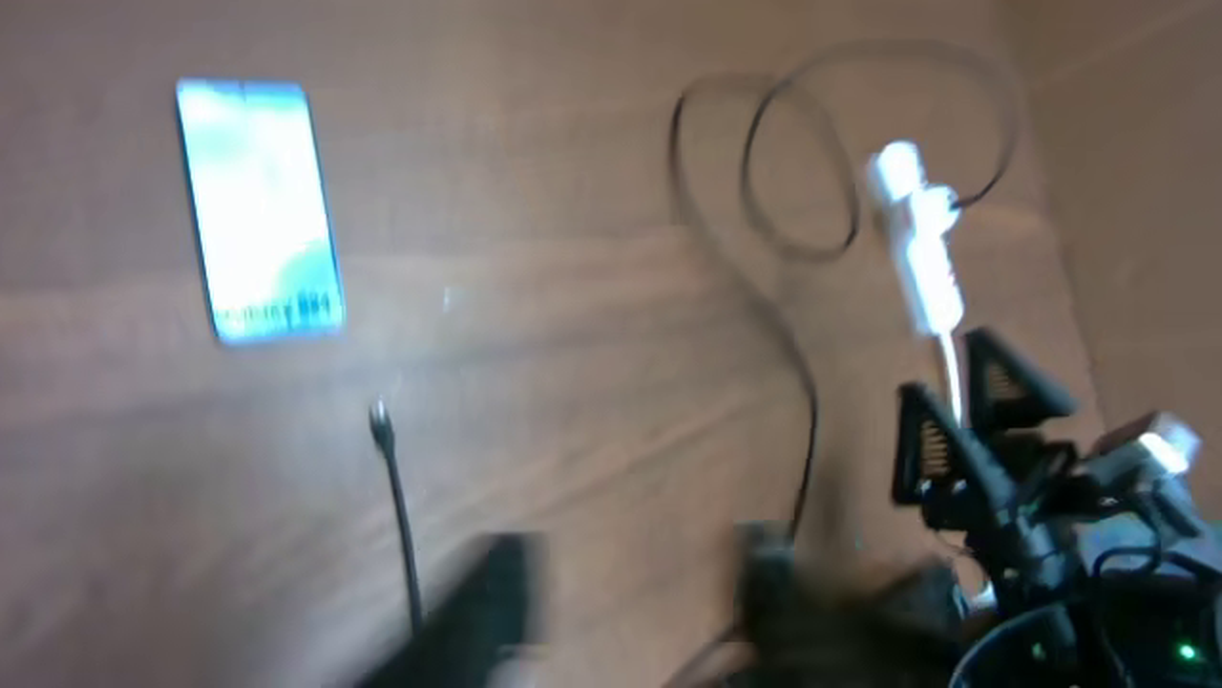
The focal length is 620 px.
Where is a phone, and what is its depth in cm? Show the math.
Location: (273, 285)
Edges: (239, 81), (282, 336)
Size in the image = sqrt((282 - 239)^2 + (336 - 81)^2) = 259 px
Actual size ≈ 17.1 cm
Distance = focal length * actual size / size in the image = 620 * 17.1 / 259 = 40.9 cm
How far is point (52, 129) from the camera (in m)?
0.35
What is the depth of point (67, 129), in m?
0.36
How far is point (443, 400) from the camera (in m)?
0.44
